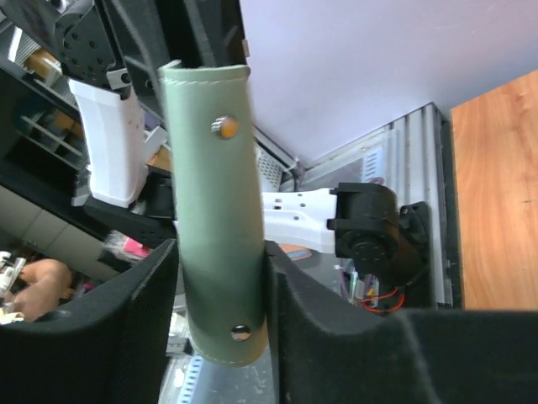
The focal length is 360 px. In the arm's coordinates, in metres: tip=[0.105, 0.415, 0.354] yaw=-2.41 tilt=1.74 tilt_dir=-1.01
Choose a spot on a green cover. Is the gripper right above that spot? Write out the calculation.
Green cover: pixel (217, 191)
Spot straight below the gripper: below the picture
Gap right in the picture ≈ 0.027 m
Gap up in the picture ≈ -0.015 m, after correcting for the viewing angle (in raw pixels, the point is above the landing spot)
Picture right, in the arm's axes = (cos(yaw), sin(yaw)) = (cos(-2.41), sin(-2.41)) = (-0.744, -0.668)
Picture up, in the arm's axes = (-sin(yaw), cos(yaw)) = (0.668, -0.744)
Move = gap right · picture right + gap up · picture up = 0.027 · (-0.744, -0.668) + (-0.015) · (0.668, -0.744) = (-0.030, -0.007) m
New position = tip + move = (0.105, 0.415) + (-0.030, -0.007) = (0.075, 0.408) m
Distance to move = √((-0.030)² + (-0.007)²) = 0.031 m
Lined up (within 0.02 m)? 0.031 ≥ 0.02, so no
